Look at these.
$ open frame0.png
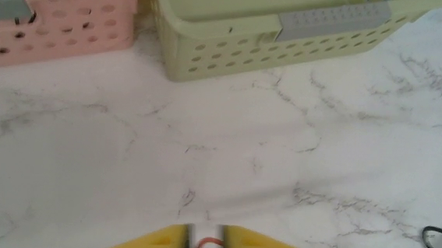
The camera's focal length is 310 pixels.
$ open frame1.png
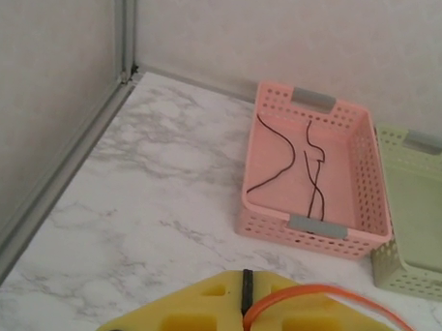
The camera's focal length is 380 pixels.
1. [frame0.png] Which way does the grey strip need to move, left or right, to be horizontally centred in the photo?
Left.
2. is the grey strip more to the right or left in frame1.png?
Right.
